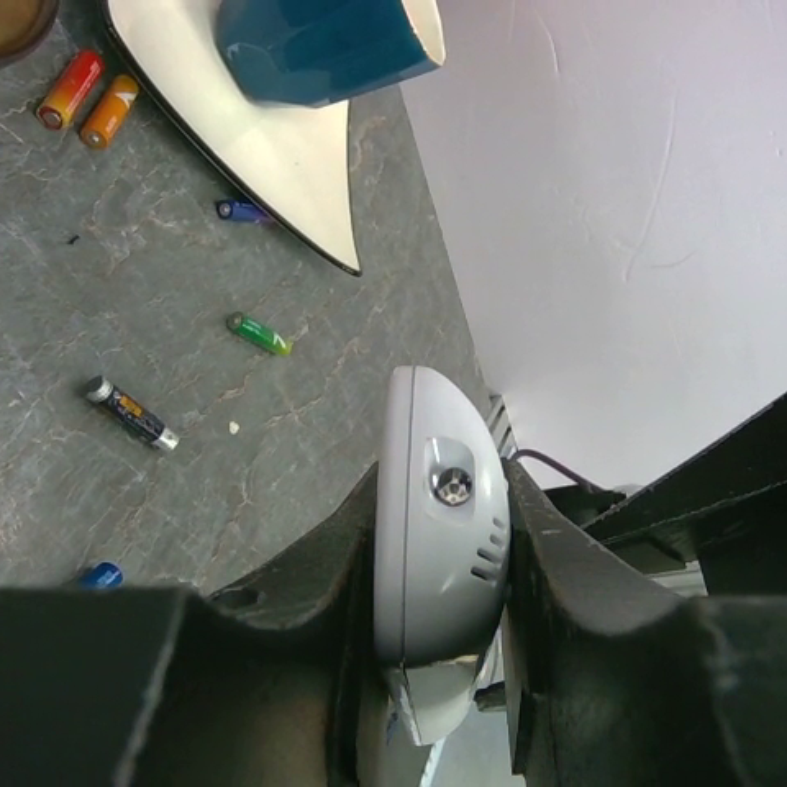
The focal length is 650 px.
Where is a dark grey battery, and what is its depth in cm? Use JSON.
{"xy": [100, 392], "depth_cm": 23.6}
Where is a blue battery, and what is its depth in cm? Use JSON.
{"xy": [228, 209], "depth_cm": 34.0}
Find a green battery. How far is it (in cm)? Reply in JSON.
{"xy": [254, 332], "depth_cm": 33.7}
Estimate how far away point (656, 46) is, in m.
0.659
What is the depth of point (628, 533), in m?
0.168
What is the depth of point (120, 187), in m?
0.277
